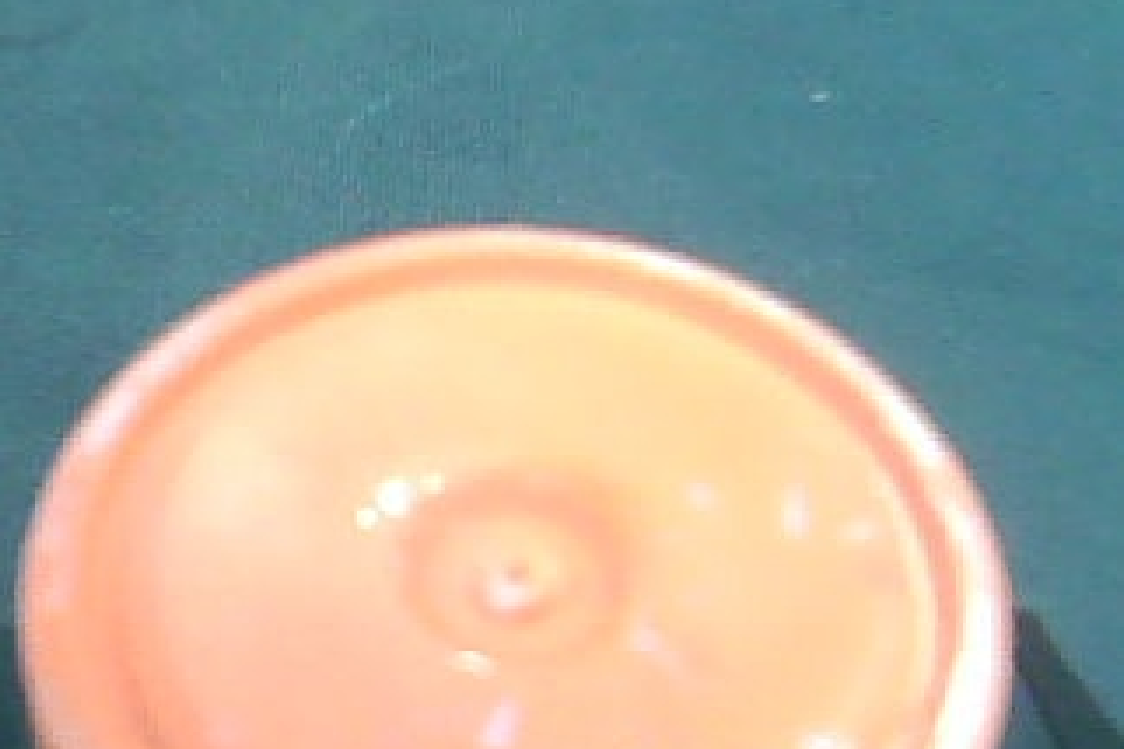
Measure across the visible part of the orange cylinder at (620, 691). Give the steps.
Physical span ≈ 4.7 cm
Endpoints: (29, 691), (1006, 691)
Span in the image = 1006 - 29 = 977 px
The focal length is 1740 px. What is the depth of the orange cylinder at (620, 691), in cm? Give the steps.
Distance from the camera = focal length * physical span / span in the image = 1740 * 4.7 / 977 = 8.4 cm
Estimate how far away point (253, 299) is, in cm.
10.1
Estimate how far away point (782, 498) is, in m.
0.091
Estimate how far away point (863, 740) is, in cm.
8.1
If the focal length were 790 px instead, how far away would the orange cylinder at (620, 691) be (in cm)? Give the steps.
Distance from the camera = focal length * physical span / span in the image = 790 * 4.7 / 977 = 3.8 cm
